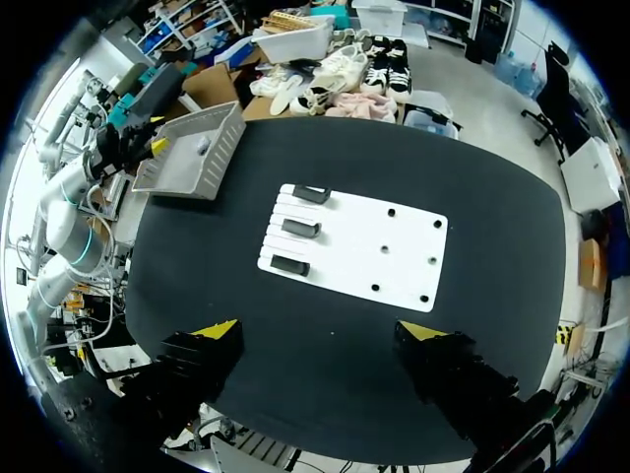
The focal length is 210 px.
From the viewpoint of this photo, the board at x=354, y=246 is 32 centimetres away.
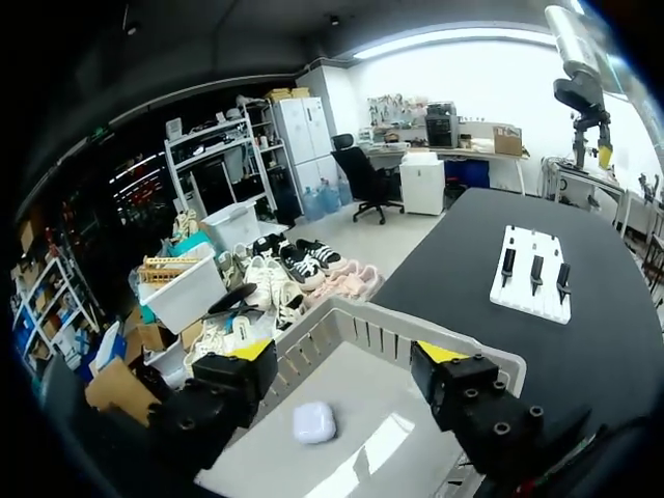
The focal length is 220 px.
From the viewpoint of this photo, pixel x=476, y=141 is 203 centimetres away.
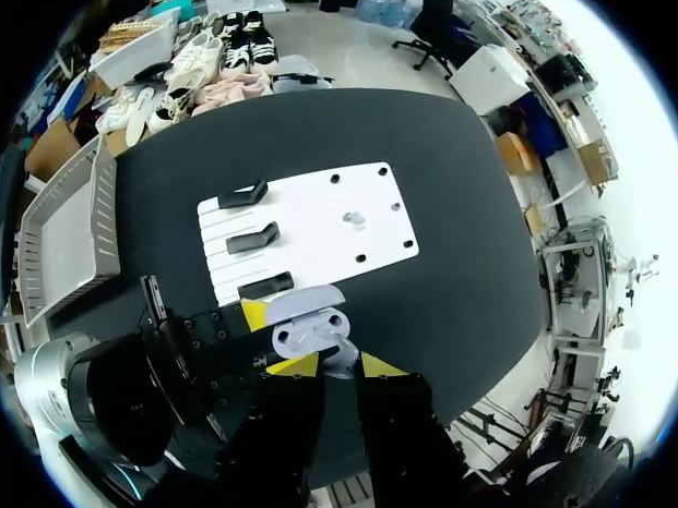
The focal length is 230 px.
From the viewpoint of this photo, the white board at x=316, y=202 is 31 centimetres away.
